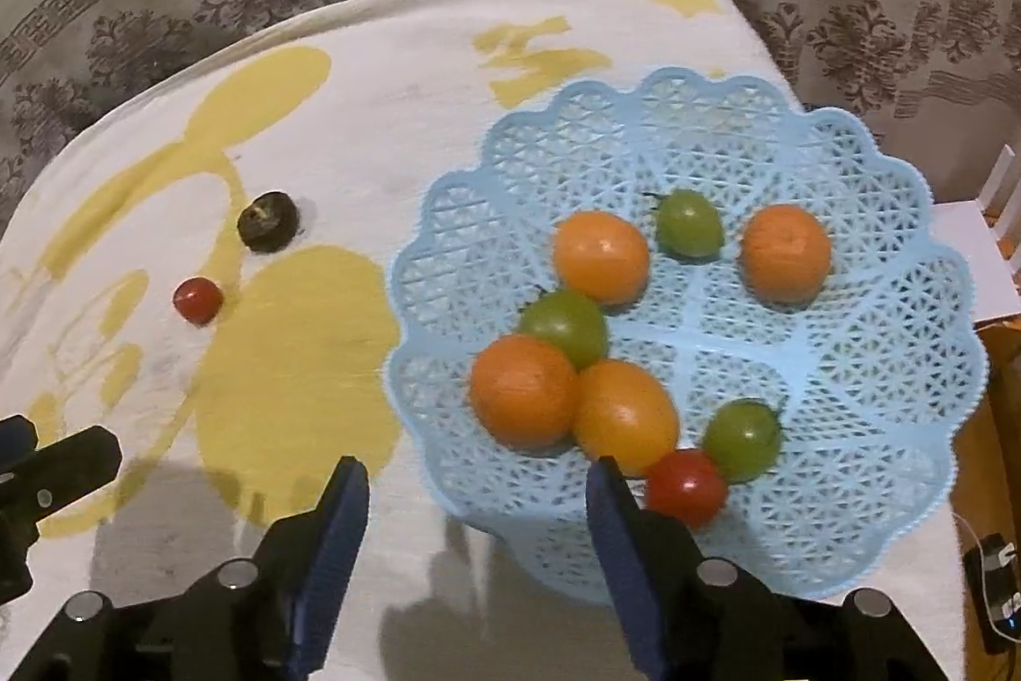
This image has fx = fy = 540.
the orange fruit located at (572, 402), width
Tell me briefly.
I'd say 1.4 inches.

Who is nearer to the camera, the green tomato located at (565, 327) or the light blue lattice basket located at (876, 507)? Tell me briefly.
The light blue lattice basket is closer.

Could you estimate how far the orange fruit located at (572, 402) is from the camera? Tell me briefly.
That's 6.6 inches.

